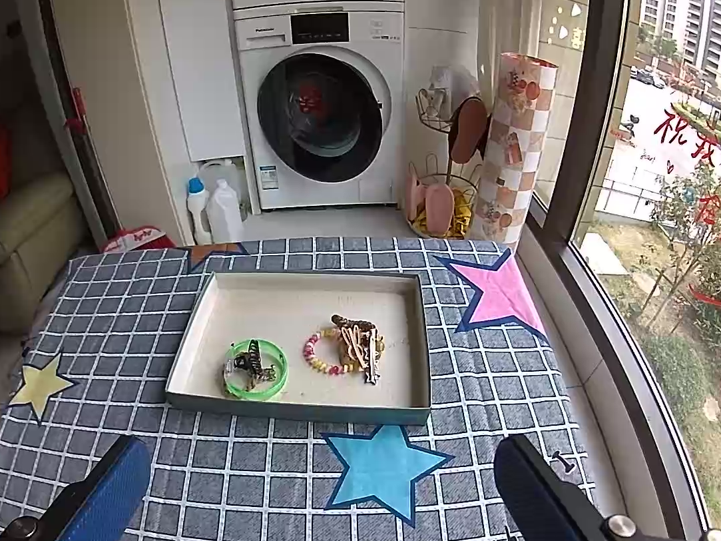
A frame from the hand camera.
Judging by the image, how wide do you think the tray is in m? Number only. 0.302
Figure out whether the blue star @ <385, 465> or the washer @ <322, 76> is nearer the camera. blue star
